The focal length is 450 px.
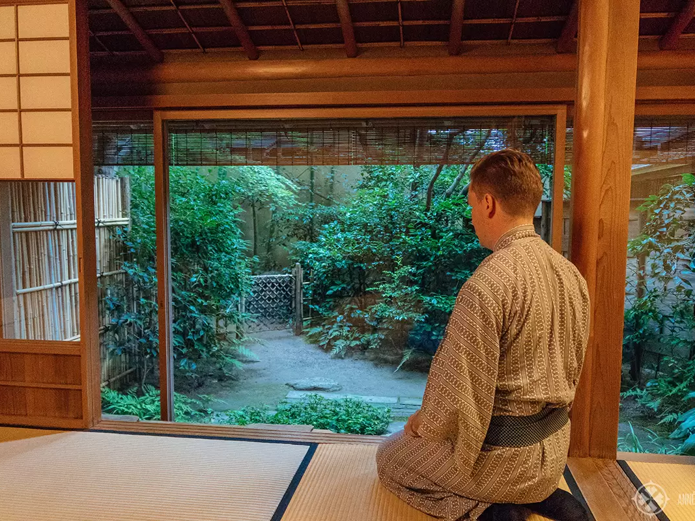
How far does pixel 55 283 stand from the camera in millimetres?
3023

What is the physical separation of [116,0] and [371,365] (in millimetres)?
3257

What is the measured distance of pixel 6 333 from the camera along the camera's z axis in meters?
2.95

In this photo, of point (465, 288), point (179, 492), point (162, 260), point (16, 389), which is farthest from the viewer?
point (162, 260)

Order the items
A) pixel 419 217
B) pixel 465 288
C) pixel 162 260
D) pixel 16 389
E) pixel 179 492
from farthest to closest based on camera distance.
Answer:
pixel 419 217, pixel 162 260, pixel 16 389, pixel 179 492, pixel 465 288

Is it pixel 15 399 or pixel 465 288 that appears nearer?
pixel 465 288

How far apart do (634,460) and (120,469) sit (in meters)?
2.32

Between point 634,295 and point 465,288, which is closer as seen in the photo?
point 465,288

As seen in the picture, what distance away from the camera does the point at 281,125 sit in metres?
3.03

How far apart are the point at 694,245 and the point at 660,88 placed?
137 cm

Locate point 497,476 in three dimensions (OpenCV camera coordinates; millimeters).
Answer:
(486, 697, 1448)

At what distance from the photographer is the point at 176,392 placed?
4274 millimetres

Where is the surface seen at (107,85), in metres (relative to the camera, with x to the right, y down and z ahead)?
(-1.56, -1.14, 3.01)

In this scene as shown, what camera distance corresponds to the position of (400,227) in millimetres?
3912

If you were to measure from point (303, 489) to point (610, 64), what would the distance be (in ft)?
7.27

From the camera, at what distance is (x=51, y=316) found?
299 centimetres

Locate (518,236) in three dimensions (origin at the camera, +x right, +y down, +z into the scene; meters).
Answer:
(0.54, -0.08, 1.42)

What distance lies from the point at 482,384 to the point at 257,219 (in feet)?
11.6

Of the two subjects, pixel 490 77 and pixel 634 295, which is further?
pixel 634 295

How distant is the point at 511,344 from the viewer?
4.46 feet

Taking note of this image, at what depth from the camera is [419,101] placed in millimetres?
2726

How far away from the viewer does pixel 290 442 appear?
7.41ft

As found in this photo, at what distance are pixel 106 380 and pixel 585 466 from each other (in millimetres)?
3709
